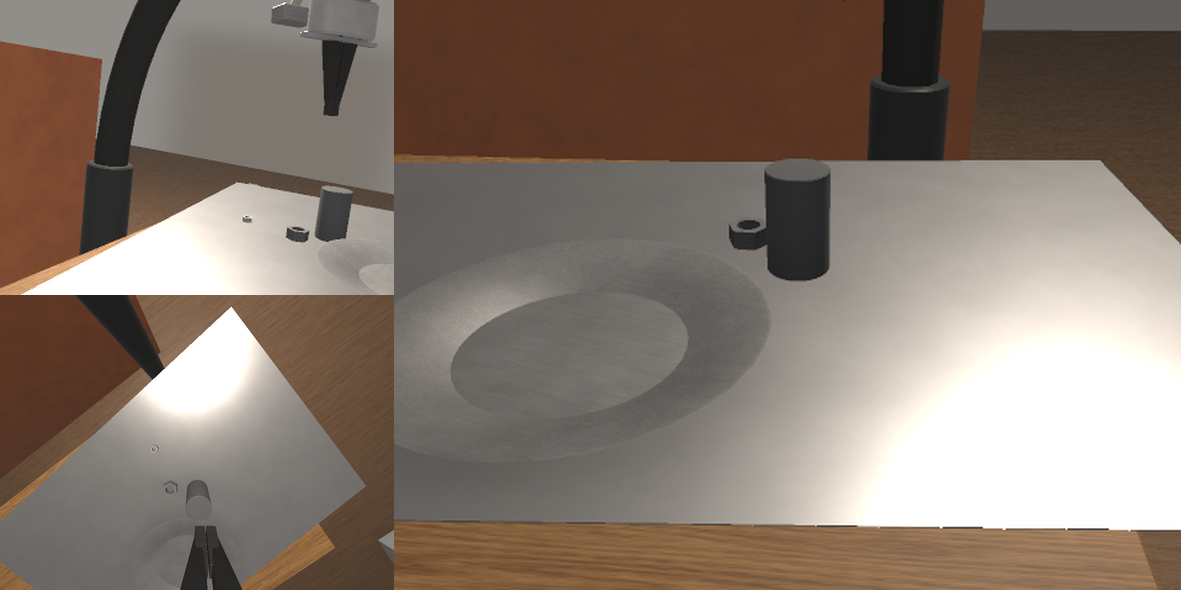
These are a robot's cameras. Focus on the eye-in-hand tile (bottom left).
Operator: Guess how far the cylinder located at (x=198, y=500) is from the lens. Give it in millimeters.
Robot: 238mm
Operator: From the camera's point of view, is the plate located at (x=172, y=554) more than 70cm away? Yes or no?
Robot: No
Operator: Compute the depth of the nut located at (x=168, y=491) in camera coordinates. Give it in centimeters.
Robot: 30.0cm
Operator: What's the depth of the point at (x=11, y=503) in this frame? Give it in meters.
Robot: 0.300m
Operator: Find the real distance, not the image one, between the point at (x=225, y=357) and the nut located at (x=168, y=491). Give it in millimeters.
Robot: 275mm
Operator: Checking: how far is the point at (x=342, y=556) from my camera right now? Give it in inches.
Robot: 43.4in
